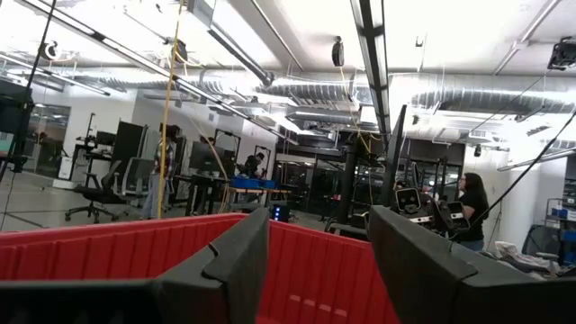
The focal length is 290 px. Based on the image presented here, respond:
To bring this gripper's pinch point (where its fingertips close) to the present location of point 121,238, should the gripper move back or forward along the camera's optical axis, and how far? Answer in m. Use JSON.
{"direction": "forward", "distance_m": 0.251}

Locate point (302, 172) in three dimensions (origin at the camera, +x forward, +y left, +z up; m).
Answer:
(5.499, -0.234, -0.142)

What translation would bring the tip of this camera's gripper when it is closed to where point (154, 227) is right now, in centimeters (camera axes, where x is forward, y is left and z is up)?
(30.3, 20.3, -7.0)

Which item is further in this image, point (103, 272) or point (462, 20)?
point (462, 20)

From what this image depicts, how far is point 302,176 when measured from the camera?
5479 mm

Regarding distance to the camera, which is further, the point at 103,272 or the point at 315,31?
the point at 315,31

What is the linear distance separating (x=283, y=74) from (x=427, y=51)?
196.5cm

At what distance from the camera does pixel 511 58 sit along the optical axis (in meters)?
3.22

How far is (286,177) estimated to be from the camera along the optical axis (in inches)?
217.56

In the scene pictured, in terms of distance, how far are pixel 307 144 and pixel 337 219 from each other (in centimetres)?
432.9

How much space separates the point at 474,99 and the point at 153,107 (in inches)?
203.45

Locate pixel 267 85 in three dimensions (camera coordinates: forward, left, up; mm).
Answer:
(4453, 346, 1205)

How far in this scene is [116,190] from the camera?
13.594 ft

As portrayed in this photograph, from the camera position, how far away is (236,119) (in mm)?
5570

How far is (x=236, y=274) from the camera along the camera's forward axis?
0.219 ft

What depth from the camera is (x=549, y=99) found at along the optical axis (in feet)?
11.02

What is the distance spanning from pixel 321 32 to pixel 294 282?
3.36m

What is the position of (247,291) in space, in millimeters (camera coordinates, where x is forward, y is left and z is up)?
(78, 11, -34)

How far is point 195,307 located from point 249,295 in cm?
3.6

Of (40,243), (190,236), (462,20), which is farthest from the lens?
(462,20)

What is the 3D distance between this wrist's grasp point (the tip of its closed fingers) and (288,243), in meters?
0.53

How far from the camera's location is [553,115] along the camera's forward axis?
3.68m

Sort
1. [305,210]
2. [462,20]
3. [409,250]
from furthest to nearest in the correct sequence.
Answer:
[305,210] > [462,20] > [409,250]

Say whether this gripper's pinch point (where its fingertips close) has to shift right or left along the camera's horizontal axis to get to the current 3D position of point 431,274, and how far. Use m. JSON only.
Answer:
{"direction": "right", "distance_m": 0.022}

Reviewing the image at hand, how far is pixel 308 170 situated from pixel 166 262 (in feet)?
16.66

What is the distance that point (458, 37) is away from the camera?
3.01m

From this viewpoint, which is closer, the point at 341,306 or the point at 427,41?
the point at 341,306
